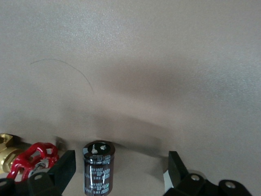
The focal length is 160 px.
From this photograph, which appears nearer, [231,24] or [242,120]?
[231,24]

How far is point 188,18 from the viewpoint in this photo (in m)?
0.127

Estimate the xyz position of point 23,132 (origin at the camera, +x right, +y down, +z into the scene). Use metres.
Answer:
(-0.116, 0.035, 0.167)

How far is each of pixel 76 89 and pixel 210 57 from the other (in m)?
0.123

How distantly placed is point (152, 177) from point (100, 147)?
0.223 feet

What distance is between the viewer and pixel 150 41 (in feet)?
0.440

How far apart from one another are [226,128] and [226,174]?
0.175 ft

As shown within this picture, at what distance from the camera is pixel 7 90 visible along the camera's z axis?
0.156 m

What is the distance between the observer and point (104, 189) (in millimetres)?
148

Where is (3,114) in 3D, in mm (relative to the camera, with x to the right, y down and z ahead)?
(-134, 15, 163)

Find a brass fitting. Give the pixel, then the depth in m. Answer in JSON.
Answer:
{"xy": [34, 157], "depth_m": 0.137}

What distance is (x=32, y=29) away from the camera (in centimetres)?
13.8

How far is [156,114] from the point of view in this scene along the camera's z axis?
0.496 ft

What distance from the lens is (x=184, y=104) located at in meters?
0.146

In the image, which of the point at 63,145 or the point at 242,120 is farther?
the point at 63,145

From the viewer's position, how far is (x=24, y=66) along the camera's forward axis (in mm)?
148

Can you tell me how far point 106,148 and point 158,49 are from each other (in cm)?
10.3

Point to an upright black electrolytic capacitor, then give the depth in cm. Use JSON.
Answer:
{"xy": [98, 169], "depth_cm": 14.0}

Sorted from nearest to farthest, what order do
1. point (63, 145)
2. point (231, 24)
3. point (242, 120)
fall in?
point (231, 24) → point (242, 120) → point (63, 145)
